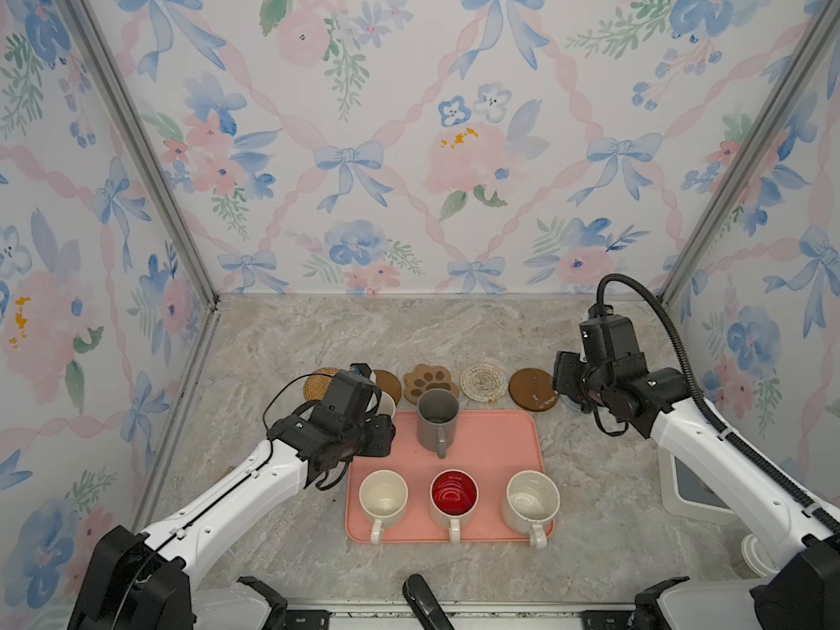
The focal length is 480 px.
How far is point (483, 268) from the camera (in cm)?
120.4
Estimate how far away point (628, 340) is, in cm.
61.9
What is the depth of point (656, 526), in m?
0.87
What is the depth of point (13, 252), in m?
0.63
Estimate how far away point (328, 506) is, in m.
0.89
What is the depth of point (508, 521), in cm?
84.2
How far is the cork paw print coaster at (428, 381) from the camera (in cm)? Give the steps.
Opposite edges: (404, 387), (452, 375)
Real size ≈ 11.0 cm
Size in pixels = √((452 - 404)² + (387 - 375)²) = 49 px
Distance = focal length · real size / size in pixels = 480 · 11.0 / 49 = 107.8 cm
